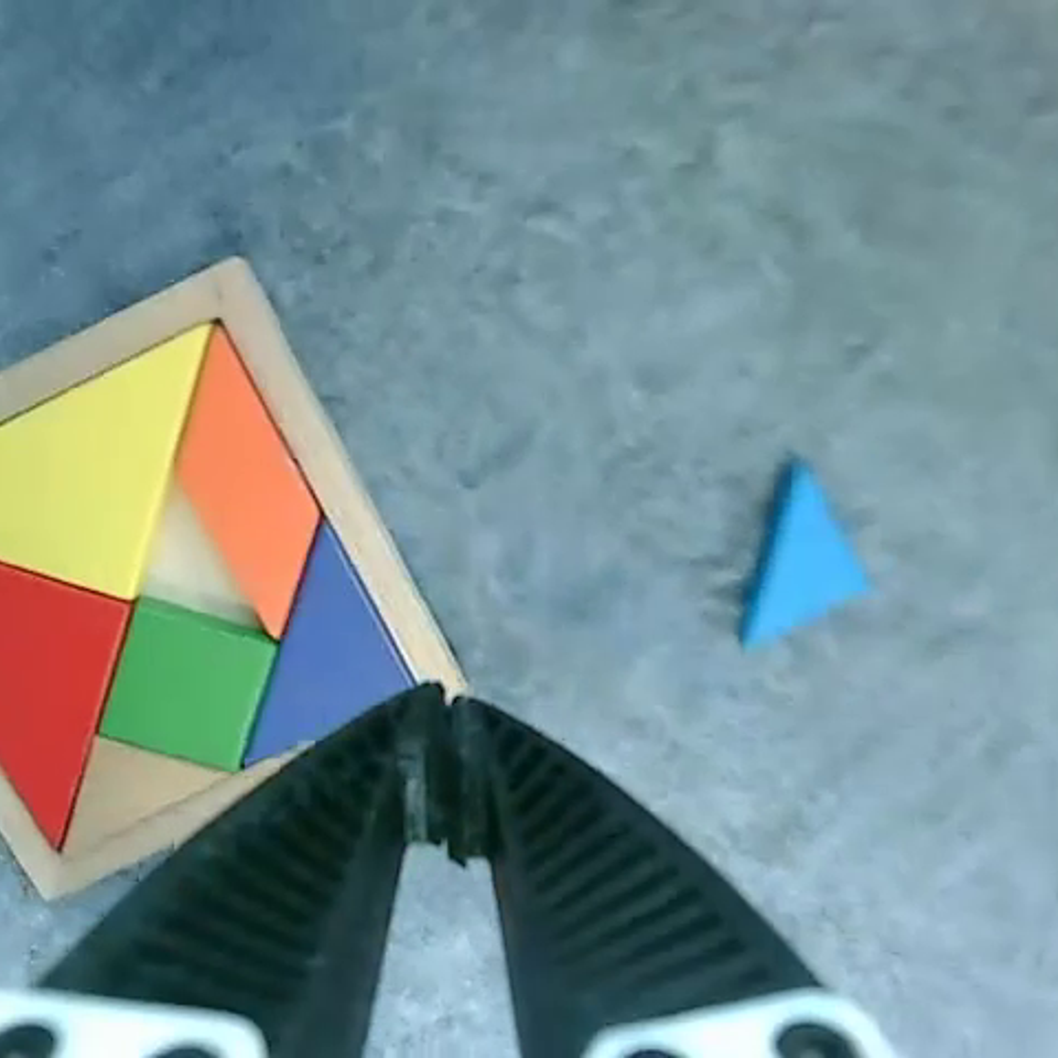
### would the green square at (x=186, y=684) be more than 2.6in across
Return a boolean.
false

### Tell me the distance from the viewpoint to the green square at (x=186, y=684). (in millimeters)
243mm

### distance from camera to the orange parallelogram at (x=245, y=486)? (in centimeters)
23.4cm

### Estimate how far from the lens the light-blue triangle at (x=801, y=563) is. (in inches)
9.6in

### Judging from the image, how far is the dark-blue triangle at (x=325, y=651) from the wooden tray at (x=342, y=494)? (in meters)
0.039m

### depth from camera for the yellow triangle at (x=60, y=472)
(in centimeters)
23.1cm

